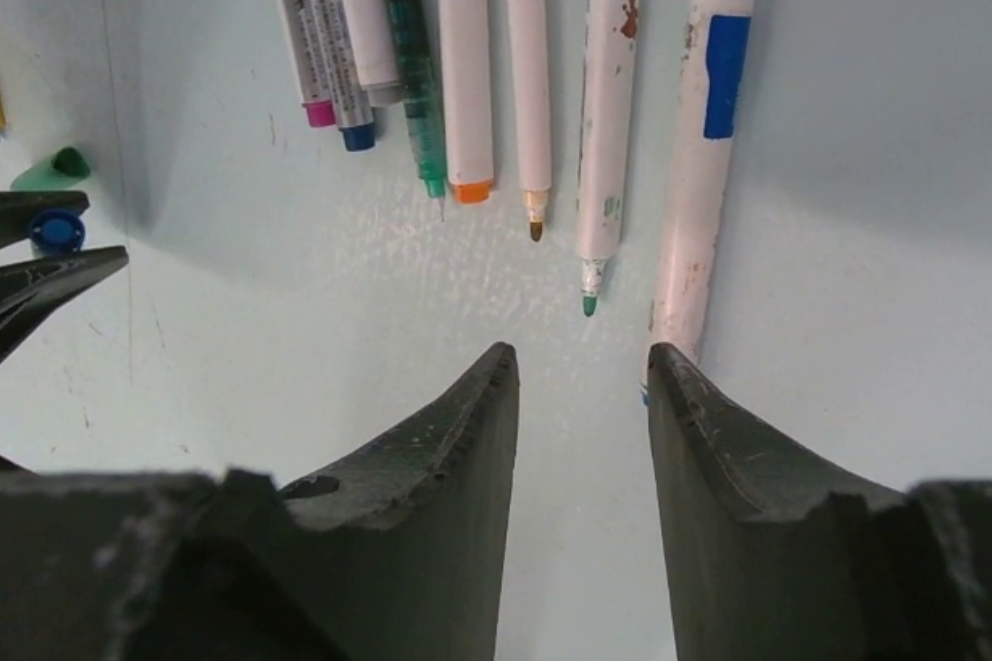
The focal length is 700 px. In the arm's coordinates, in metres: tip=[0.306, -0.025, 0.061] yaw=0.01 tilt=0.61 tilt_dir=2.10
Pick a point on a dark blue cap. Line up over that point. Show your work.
Dark blue cap: pixel (57, 226)
Where the gripper would land: (646, 271)
Gap right in the picture ≈ -0.196 m
Gap up in the picture ≈ 0.005 m
Picture right, in the arm's axes = (cos(yaw), sin(yaw)) = (cos(0.01), sin(0.01)) = (1.000, 0.010)
Picture up, in the arm's axes = (-sin(yaw), cos(yaw)) = (-0.010, 1.000)
Move = gap right × picture right + gap up × picture up = -0.196 × (1.000, 0.010) + 0.005 × (-0.010, 1.000) = (-0.196, 0.003) m
Target = tip + move = (0.306, -0.025) + (-0.196, 0.003) = (0.110, -0.022) m
Distance to move = √((-0.196)² + 0.003²) = 0.196 m
Already lined up (within 0.02 m)? 0.196 ≥ 0.02, so no
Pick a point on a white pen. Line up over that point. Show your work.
White pen: pixel (721, 0)
Where the gripper would land: (646, 271)
Gap right in the picture ≈ 0.020 m
Gap up in the picture ≈ 0.072 m
Picture right, in the arm's axes = (cos(yaw), sin(yaw)) = (cos(0.01), sin(0.01)) = (1.000, 0.010)
Picture up, in the arm's axes = (-sin(yaw), cos(yaw)) = (-0.010, 1.000)
Move = gap right × picture right + gap up × picture up = 0.020 × (1.000, 0.010) + 0.072 × (-0.010, 1.000) = (0.019, 0.072) m
Target = tip + move = (0.306, -0.025) + (0.019, 0.072) = (0.325, 0.047) m
Distance to move = √(0.019² + 0.072²) = 0.074 m
Already lined up (within 0.02 m)? 0.074 ≥ 0.02, so no
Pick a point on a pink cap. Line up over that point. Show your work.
Pink cap: pixel (318, 108)
Where the gripper would land: (646, 271)
Gap right in the picture ≈ -0.097 m
Gap up in the picture ≈ 0.044 m
Picture right, in the arm's axes = (cos(yaw), sin(yaw)) = (cos(0.01), sin(0.01)) = (1.000, 0.010)
Picture up, in the arm's axes = (-sin(yaw), cos(yaw)) = (-0.010, 1.000)
Move = gap right × picture right + gap up × picture up = -0.097 × (1.000, 0.010) + 0.044 × (-0.010, 1.000) = (-0.097, 0.043) m
Target = tip + move = (0.306, -0.025) + (-0.097, 0.043) = (0.209, 0.018) m
Distance to move = √((-0.097)² + 0.043²) = 0.106 m
Already lined up (within 0.02 m)? 0.106 ≥ 0.02, so no
